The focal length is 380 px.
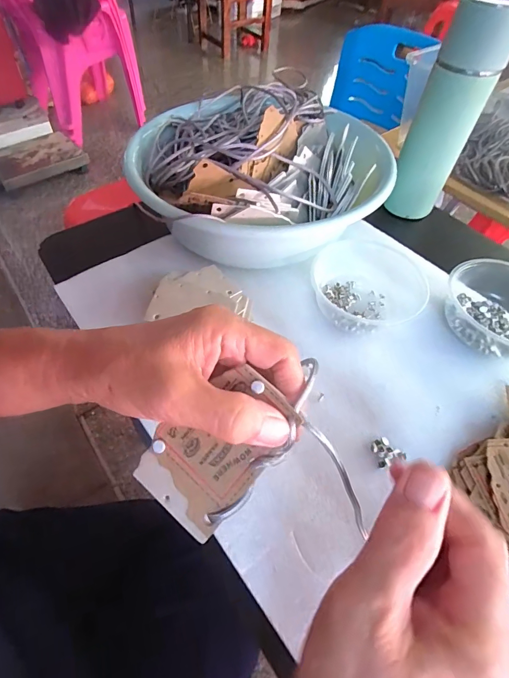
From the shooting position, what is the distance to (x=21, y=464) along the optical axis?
3.541 feet

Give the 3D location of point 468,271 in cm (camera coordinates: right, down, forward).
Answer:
(22.1, -7.4, 40.9)

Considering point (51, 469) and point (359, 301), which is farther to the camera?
point (51, 469)

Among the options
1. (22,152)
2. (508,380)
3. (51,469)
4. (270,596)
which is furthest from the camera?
(22,152)

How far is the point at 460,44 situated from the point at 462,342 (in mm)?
302

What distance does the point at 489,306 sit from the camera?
1.394ft

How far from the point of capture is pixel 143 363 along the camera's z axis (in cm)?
18.7

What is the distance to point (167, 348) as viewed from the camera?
0.191 m

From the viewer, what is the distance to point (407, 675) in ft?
0.504

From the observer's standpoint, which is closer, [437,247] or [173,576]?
[173,576]

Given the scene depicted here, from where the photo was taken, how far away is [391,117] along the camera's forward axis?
39.44 inches

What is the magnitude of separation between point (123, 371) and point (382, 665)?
0.505 ft

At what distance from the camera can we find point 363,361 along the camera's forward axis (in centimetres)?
37.9

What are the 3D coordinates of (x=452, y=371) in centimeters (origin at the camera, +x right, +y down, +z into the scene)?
(18.5, 2.8, 37.9)

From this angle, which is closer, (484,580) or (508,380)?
(484,580)

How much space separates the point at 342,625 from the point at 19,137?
2.312 m

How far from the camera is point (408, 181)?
495 mm

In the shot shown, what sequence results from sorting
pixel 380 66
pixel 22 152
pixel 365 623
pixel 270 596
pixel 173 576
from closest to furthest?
1. pixel 365 623
2. pixel 270 596
3. pixel 173 576
4. pixel 380 66
5. pixel 22 152

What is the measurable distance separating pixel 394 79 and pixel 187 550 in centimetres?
115.0

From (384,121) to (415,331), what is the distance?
883mm

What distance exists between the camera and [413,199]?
0.510 m

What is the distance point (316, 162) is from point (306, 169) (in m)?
0.024

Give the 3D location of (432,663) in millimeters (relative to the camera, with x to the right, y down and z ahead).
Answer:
(62, 115, 154)
